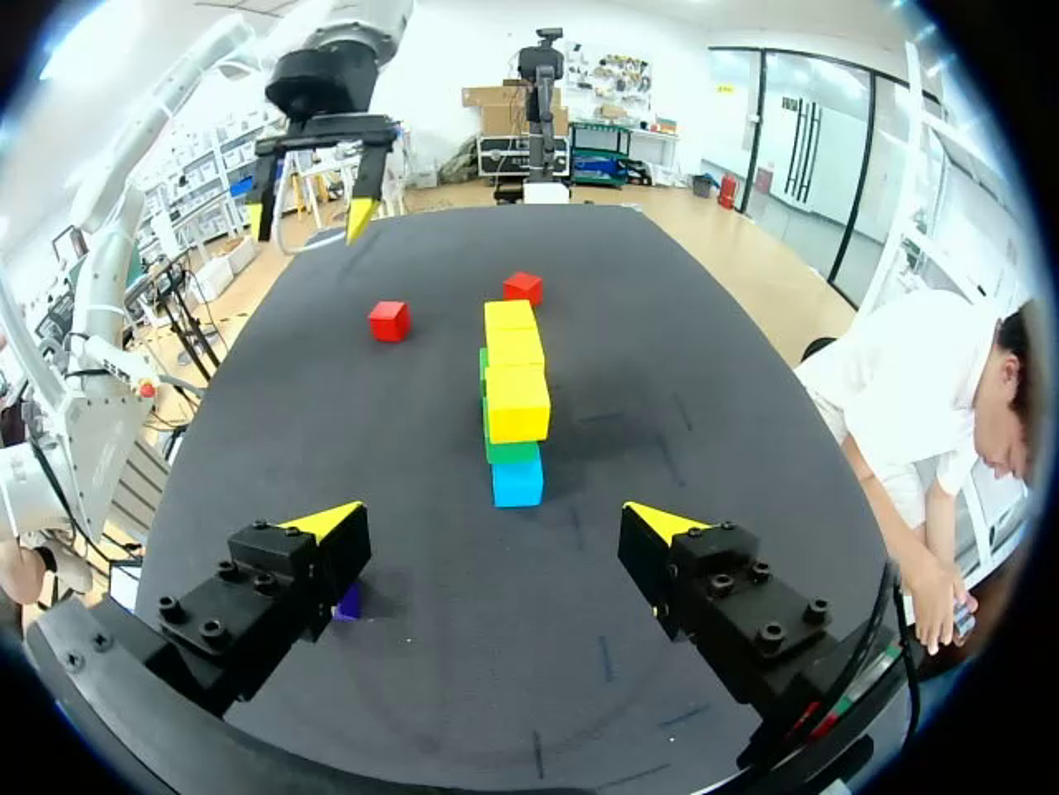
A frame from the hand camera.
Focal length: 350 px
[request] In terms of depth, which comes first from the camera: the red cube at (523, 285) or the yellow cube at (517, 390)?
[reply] The yellow cube
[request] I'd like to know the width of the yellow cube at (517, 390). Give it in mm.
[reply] Approximately 29 millimetres
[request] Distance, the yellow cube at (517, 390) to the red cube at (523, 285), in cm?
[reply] Approximately 21.3 centimetres
